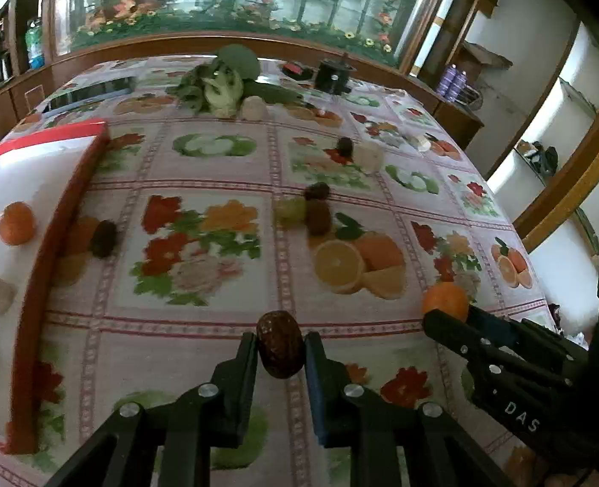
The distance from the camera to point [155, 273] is 147 mm.
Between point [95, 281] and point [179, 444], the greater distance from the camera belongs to point [95, 281].
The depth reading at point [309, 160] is 263 mm.
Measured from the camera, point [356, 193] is 250 mm away.
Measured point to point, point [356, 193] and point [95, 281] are 234 mm apart.
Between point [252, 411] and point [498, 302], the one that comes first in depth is point [252, 411].
